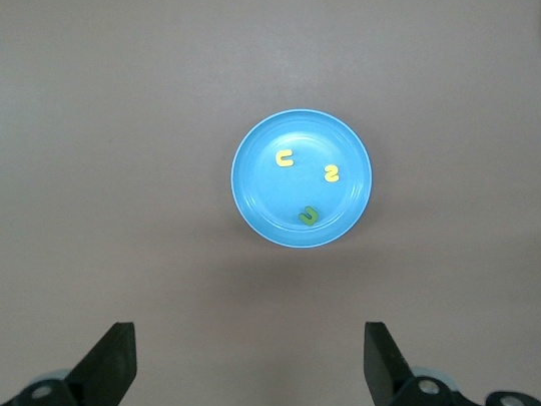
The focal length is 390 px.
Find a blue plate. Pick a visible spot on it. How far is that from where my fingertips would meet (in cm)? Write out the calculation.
Where the fingertips would meet: at (251, 330), depth ≈ 16.4 cm
Blue plate: at (303, 178), depth ≈ 56.6 cm
Ahead = object depth − fingertip depth = 56.6 − 16.4 = 40.2 cm
Right of the fingertips ≈ 5.0 cm
Down from the fingertips ≈ -6.9 cm
Distance = √(ahead² + right² + down²) = √(40.2² + 5.0² + (-6.9)²) = 41.1 cm
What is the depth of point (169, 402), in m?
0.633
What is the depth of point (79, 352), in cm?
62.8
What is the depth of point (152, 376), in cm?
62.8
